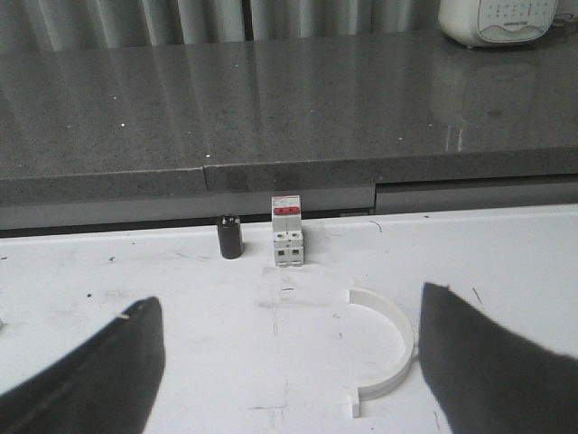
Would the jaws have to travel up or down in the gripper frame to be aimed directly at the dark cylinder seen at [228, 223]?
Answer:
Down.
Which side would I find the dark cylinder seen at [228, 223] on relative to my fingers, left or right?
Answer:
Left.
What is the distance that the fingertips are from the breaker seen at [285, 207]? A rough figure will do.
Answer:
41 centimeters.
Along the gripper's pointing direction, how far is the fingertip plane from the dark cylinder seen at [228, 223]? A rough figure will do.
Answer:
40 centimeters.
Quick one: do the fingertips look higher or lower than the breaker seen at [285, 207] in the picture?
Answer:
In the picture, the fingertips appear lower than the breaker seen at [285, 207].
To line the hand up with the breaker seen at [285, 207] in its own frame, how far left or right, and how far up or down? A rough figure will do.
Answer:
1 centimeter to the left and 11 centimeters down.
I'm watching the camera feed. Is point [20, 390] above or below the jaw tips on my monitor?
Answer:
Point [20, 390] appears below the jaw tips in the photo.
